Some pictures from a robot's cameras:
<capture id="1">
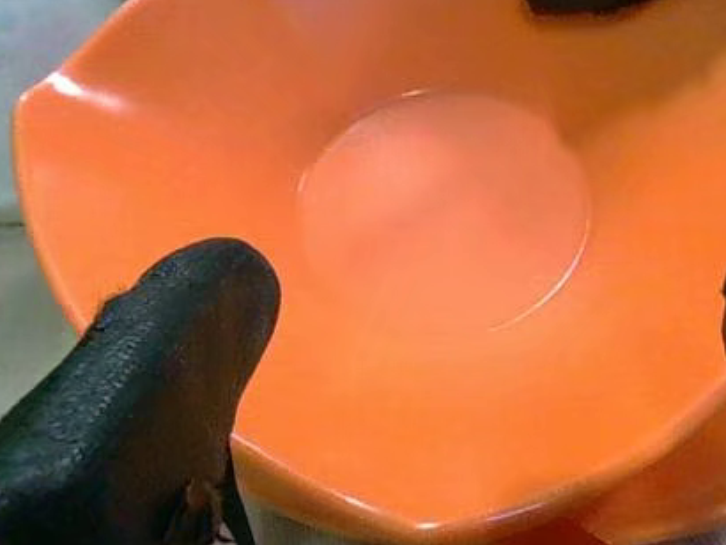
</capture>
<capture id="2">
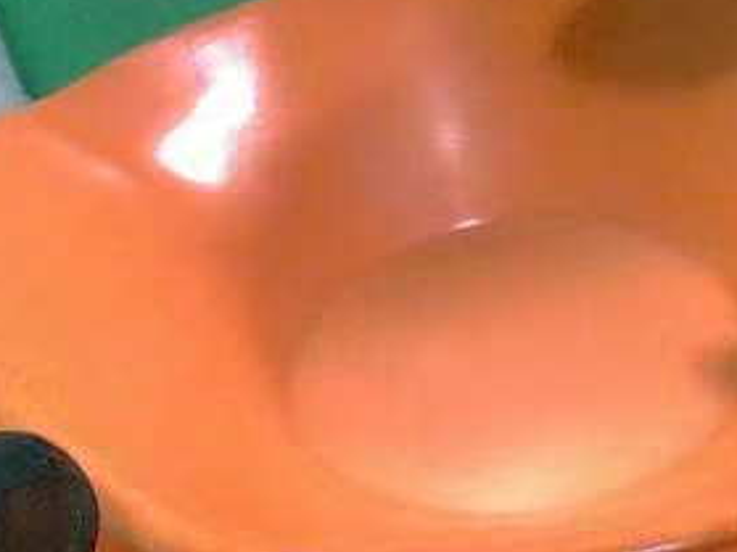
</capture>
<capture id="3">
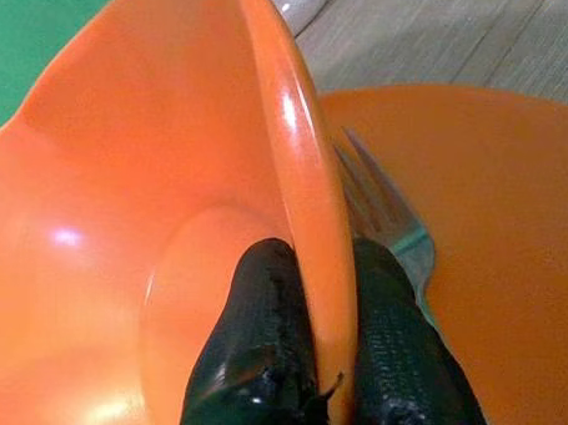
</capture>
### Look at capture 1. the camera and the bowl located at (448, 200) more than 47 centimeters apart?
nope

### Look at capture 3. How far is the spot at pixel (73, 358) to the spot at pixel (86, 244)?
4.3 centimeters

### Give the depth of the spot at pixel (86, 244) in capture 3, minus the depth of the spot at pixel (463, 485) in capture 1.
6.1 centimeters

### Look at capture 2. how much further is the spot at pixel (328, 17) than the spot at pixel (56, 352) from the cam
8.4 centimeters

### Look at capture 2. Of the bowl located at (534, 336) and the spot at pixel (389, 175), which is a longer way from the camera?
the spot at pixel (389, 175)

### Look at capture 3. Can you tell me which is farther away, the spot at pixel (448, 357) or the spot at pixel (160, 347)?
the spot at pixel (160, 347)

